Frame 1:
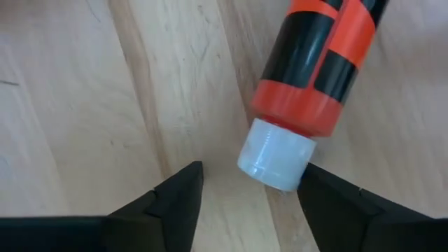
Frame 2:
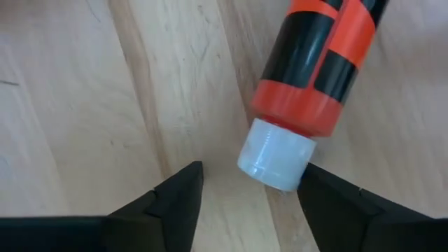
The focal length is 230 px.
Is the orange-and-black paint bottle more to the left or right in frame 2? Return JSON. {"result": "right"}
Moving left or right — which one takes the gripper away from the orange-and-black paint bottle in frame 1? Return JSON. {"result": "left"}
